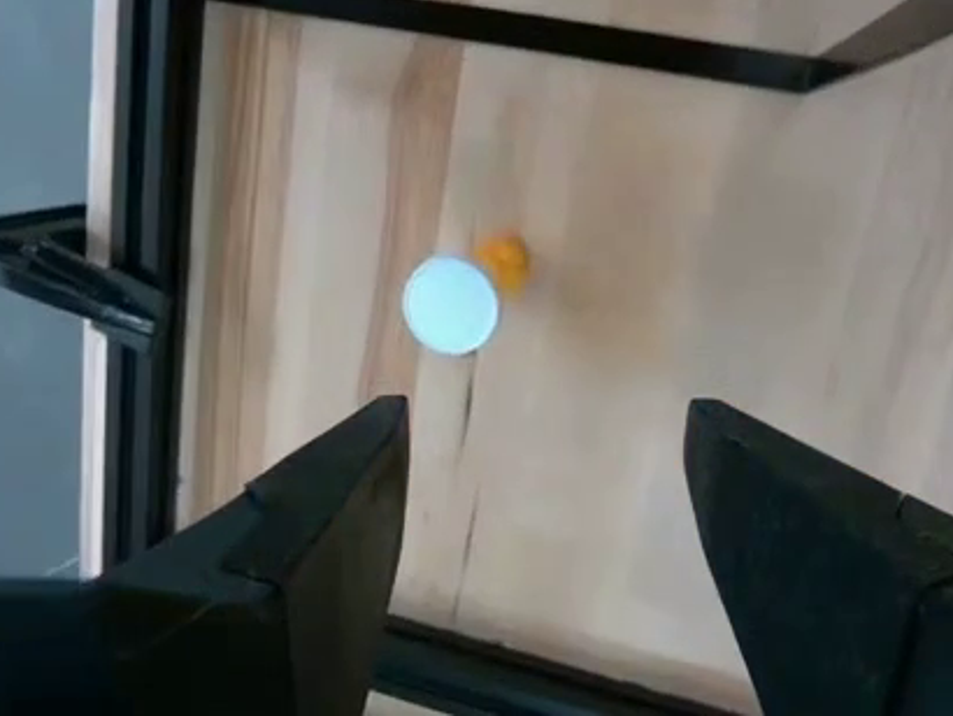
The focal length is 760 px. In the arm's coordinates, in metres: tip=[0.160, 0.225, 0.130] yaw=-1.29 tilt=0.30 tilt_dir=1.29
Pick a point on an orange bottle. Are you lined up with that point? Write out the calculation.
Orange bottle: pixel (454, 303)
Spot straight below the gripper: (637, 283)
Error right in the picture: about -0.043 m
Error up in the picture: about 0.002 m
Picture right, in the arm's axes = (cos(yaw), sin(yaw)) = (cos(-1.29), sin(-1.29)) = (0.277, -0.961)
Picture up, in the arm's axes = (-sin(yaw), cos(yaw)) = (0.961, 0.277)
Move = error right * picture right + error up * picture up = -0.043 * (0.277, -0.961) + 0.002 * (0.961, 0.277) = (-0.010, 0.042) m
Goal = tip + move = (0.160, 0.225) + (-0.010, 0.042) = (0.150, 0.267) m
Length of the move = sqrt((-0.010)^2 + 0.042^2) = 0.043 m
Lined up (within 0.02 m)? 0.043 >= 0.02, so no
